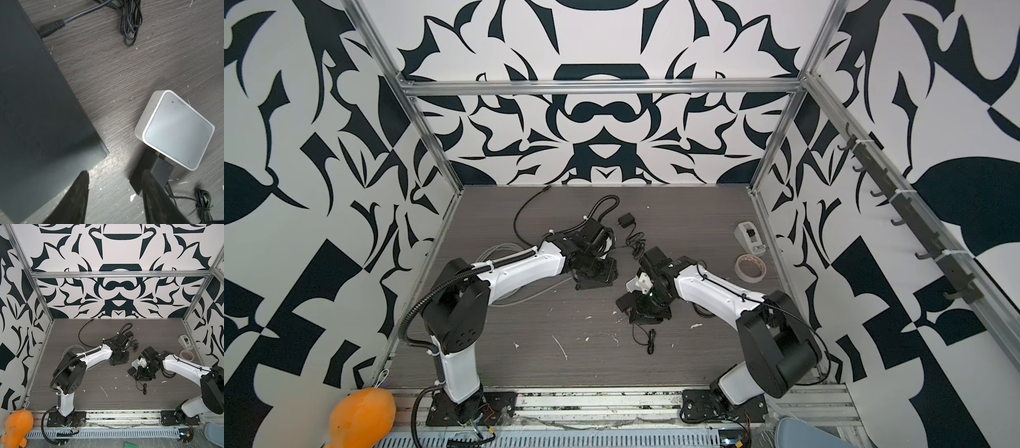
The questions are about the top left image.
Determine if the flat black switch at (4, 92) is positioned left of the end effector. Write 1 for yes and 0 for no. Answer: 1
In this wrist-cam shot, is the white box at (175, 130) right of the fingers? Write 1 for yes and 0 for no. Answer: 1
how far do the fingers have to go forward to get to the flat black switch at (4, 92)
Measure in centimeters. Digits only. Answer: 3.7
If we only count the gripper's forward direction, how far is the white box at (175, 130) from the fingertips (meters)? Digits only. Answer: 0.070
